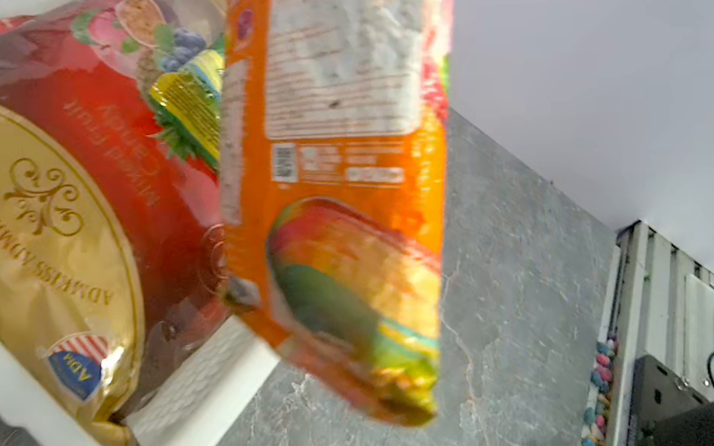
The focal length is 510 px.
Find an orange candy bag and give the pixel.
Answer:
(347, 114)

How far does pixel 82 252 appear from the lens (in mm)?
201

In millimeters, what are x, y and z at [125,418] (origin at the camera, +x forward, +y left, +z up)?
(213, 103, -83)

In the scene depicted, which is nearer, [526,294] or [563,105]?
[526,294]

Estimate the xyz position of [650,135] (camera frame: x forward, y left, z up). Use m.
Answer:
(0.697, -0.317, 0.095)

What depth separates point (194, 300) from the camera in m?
0.24

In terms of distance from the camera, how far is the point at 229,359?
9.88 inches

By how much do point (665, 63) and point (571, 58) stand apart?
0.277 feet

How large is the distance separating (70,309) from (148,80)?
0.12 metres

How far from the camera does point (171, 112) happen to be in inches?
9.70

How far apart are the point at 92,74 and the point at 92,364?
136mm

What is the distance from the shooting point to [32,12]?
294mm

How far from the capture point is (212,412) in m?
0.21

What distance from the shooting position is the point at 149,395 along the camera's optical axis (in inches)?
8.69

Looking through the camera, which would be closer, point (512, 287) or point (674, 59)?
point (512, 287)

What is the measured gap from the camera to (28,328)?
18.7cm

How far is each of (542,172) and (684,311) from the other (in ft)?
0.66

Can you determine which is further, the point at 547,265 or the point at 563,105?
the point at 563,105

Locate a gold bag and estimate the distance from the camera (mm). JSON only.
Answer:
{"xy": [15, 233], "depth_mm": 190}
